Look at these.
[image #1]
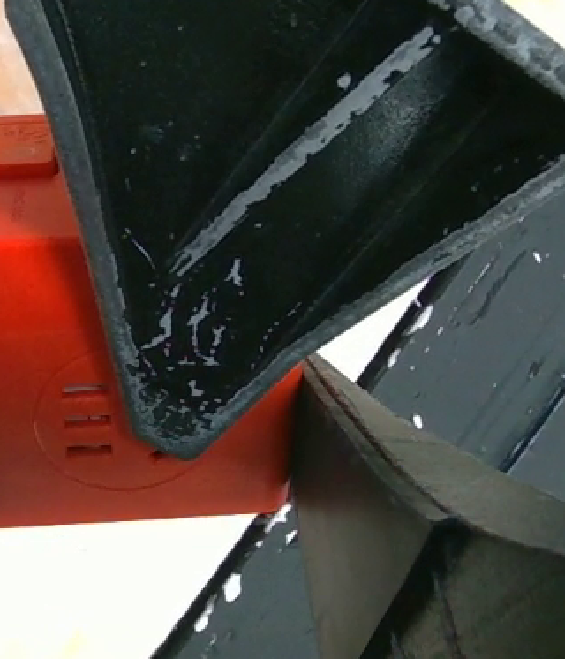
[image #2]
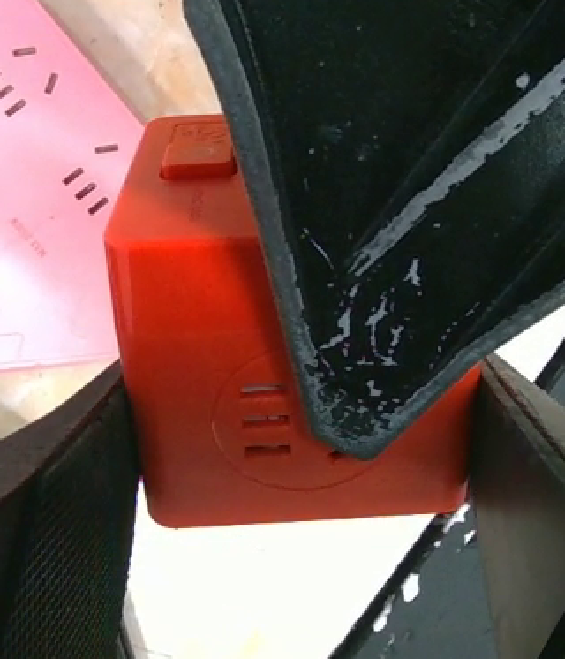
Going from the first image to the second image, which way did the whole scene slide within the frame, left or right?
right
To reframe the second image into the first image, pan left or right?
right
